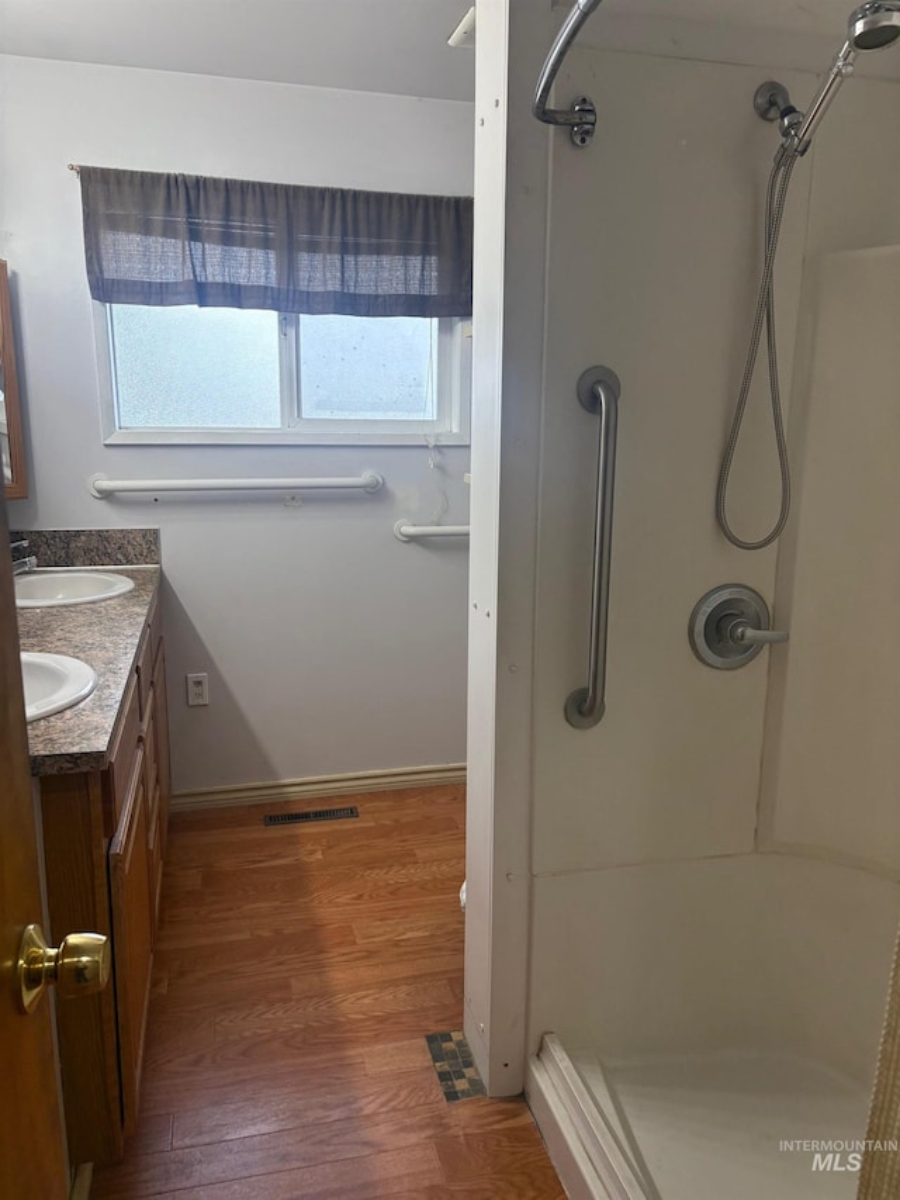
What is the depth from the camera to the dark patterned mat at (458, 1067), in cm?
174.4
